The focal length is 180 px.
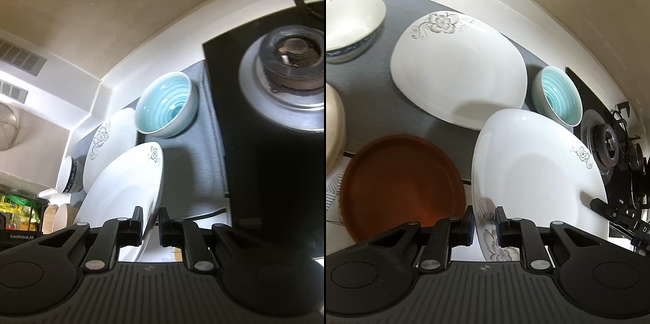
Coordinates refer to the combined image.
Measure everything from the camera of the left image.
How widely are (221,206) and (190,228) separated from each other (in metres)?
0.138

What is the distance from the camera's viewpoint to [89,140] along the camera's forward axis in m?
0.554

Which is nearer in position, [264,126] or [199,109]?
[264,126]

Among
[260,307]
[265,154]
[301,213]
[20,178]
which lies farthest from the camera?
[20,178]

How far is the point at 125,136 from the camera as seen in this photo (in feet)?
1.306

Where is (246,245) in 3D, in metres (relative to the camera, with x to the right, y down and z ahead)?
(0.037, 0.036, 0.070)

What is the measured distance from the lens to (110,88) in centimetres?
58.1

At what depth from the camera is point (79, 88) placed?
19.86 inches

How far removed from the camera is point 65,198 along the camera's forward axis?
0.580 m

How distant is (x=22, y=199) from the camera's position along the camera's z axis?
638 millimetres

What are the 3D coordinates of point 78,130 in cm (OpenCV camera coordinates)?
(-28.7, -10.9, 58.8)

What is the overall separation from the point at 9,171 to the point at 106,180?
1.376 ft

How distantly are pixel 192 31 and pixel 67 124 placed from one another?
489 mm

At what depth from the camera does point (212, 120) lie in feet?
0.848

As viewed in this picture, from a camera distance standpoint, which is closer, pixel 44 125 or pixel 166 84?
pixel 166 84

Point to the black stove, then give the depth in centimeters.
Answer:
(280, 187), 16.9 centimeters

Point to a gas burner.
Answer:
(298, 77)

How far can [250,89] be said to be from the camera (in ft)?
0.745

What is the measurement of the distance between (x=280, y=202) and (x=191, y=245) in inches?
5.80
